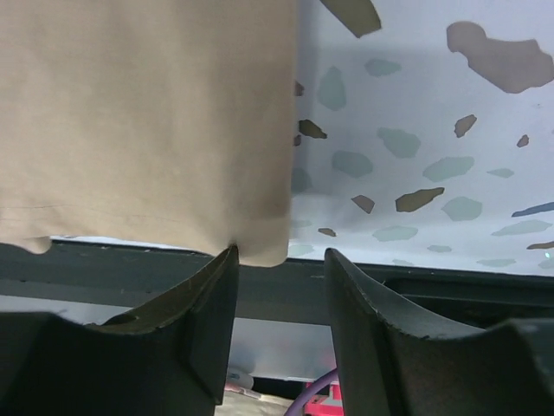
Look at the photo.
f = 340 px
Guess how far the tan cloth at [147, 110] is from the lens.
0.104 meters
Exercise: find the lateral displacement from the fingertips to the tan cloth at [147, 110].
left by 0.040 meters
